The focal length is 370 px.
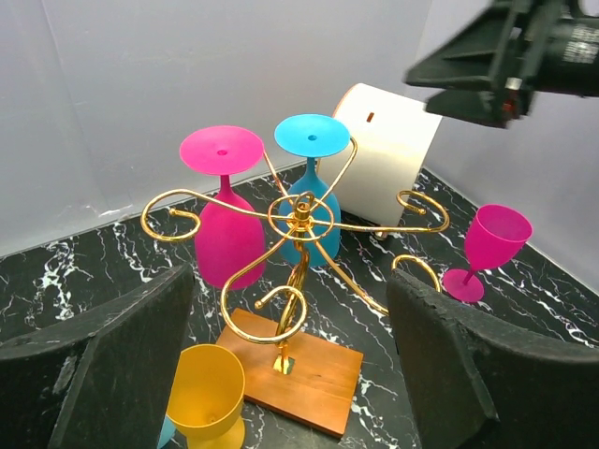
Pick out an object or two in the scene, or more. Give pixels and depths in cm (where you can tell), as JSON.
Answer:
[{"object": "yellow glass", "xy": [206, 392]}, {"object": "rack", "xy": [300, 219], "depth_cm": 30.8}]

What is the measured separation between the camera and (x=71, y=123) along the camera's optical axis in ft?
2.002

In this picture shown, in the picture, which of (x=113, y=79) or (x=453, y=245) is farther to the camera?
(x=453, y=245)

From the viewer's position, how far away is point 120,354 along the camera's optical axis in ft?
0.289

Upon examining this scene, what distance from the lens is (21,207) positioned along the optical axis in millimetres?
646

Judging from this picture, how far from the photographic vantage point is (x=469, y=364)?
0.078 meters

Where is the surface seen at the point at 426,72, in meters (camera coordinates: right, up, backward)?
(0.115, 0.134, -0.314)

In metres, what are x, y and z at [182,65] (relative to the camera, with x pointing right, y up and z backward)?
(-0.199, 0.291, -0.653)

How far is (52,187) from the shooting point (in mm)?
656

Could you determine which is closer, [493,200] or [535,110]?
[535,110]

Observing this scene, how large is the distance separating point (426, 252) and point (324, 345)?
1.021ft

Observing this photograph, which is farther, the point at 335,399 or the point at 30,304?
the point at 30,304

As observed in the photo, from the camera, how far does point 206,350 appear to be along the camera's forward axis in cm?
39.3

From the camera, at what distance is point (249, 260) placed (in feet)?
1.331

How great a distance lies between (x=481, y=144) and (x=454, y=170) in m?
0.106

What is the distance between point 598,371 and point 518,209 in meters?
0.892

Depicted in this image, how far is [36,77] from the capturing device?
1.791 feet

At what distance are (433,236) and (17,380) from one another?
30.85 inches
